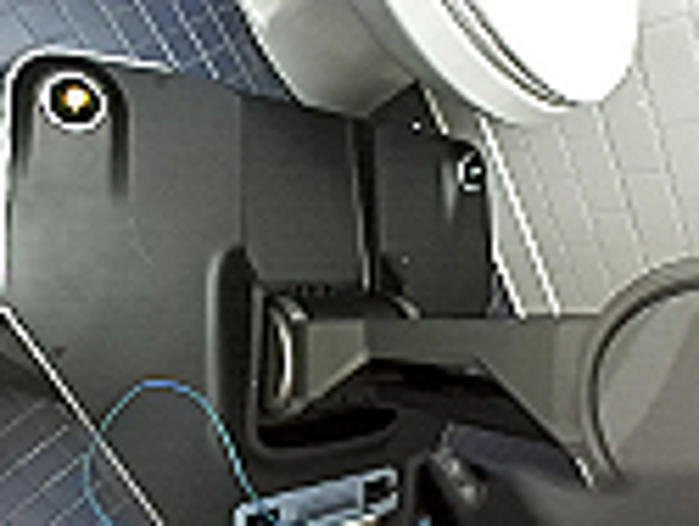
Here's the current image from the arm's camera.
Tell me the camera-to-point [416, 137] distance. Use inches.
28.2 in
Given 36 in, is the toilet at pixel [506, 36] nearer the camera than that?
yes
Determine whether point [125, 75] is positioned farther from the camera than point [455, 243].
no
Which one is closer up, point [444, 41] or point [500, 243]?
point [444, 41]
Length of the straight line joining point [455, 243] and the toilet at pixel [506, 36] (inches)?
11.6 in
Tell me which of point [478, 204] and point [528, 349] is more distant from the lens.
point [478, 204]
